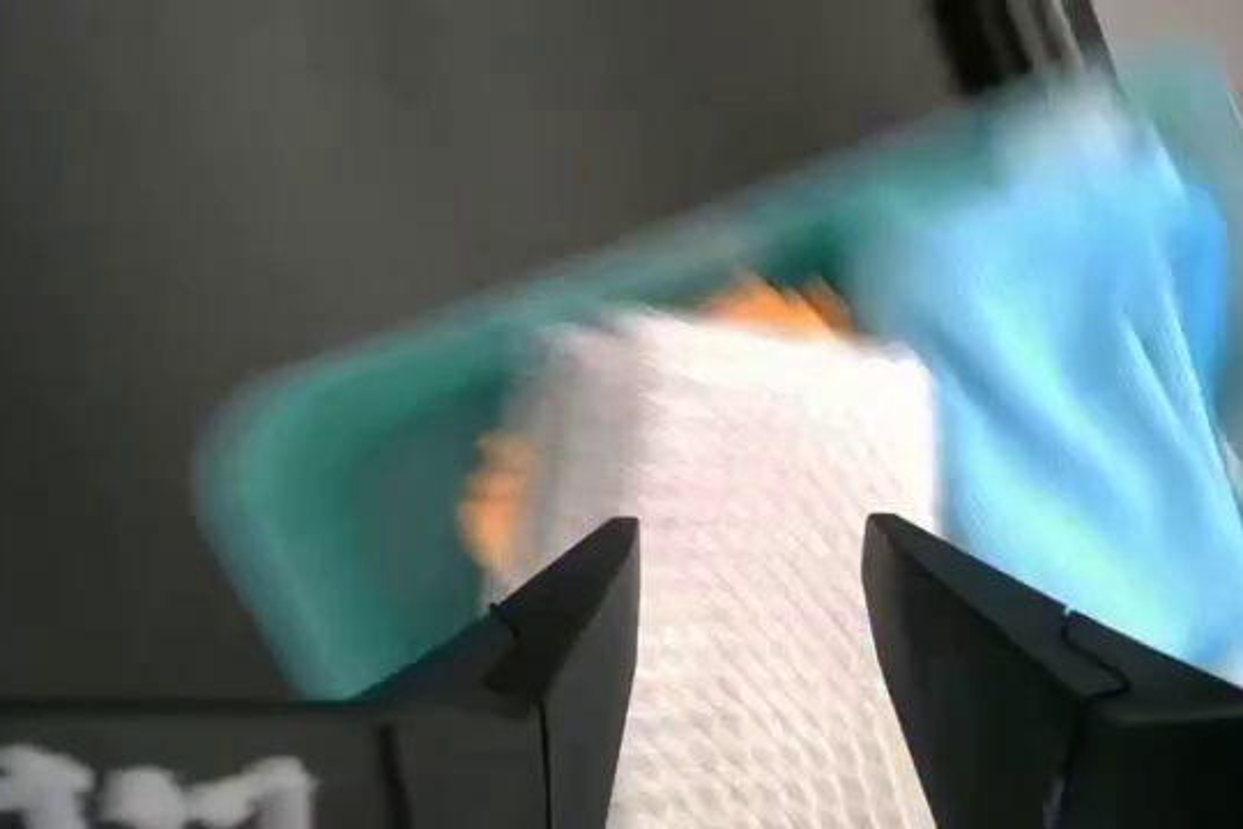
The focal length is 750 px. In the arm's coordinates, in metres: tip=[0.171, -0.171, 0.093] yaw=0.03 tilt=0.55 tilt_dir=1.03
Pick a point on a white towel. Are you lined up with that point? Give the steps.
White towel: pixel (730, 530)
Spot straight below the gripper: (598, 519)
Offset right in the image: about 0.020 m
Offset up in the image: about -0.001 m
Image right, in the arm's axes = (cos(yaw), sin(yaw)) = (cos(0.03), sin(0.03)) = (1.000, 0.030)
Image up, in the arm's axes = (-sin(yaw), cos(yaw)) = (-0.030, 1.000)
Move = offset right * image right + offset up * image up = 0.020 * (1.000, 0.030) + (-0.001) * (-0.030, 1.000) = (0.020, 0.000) m
New position = tip + move = (0.171, -0.171) + (0.020, 0.000) = (0.191, -0.171) m
Distance to move = sqrt(0.020^2 + 0.000^2) = 0.02000 m
Lined up (within 0.02 m)? 0.02000 >= 0.02, so no
